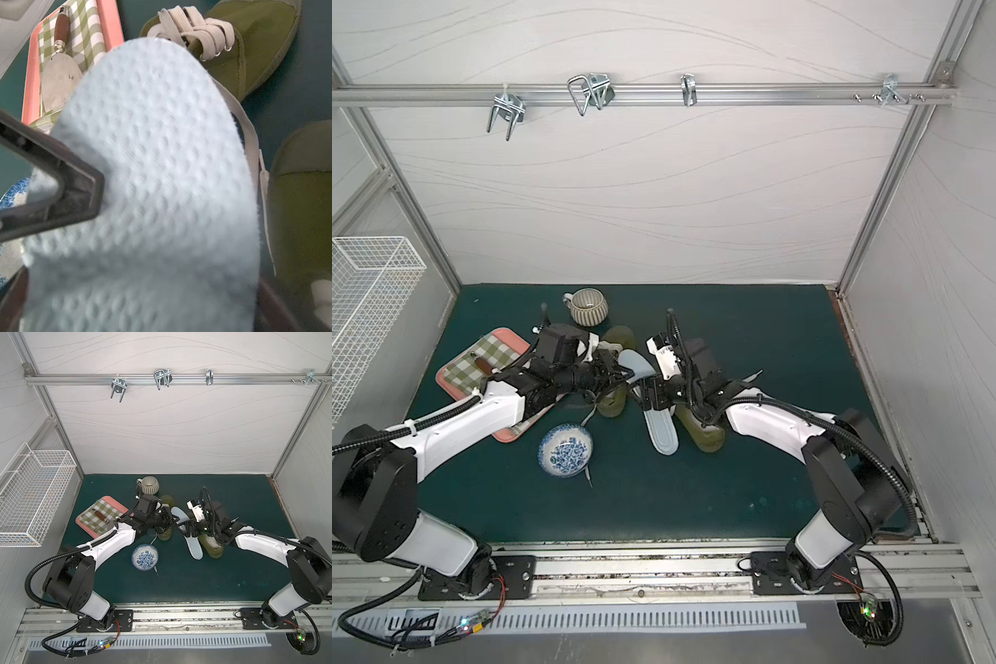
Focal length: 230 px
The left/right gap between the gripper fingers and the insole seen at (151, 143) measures 0.1 centimeters right.
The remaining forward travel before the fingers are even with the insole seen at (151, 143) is 0.6 centimeters.
